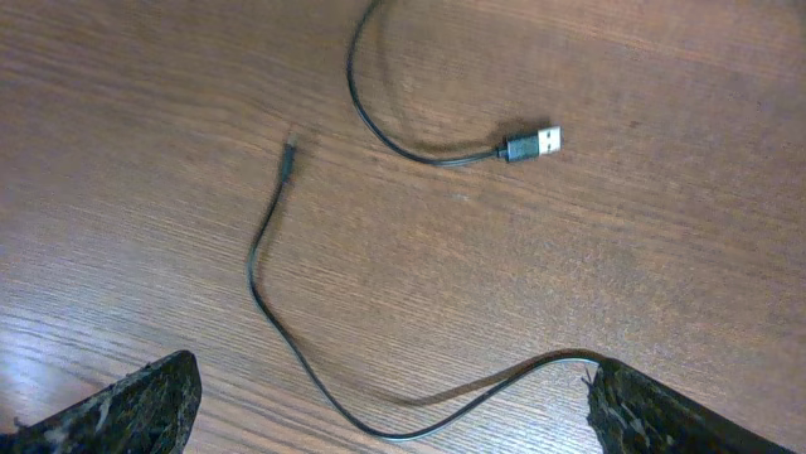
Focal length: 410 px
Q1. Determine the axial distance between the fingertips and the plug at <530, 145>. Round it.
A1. 14 cm from the fingertips.

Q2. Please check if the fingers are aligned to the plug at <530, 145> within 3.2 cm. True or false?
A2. False

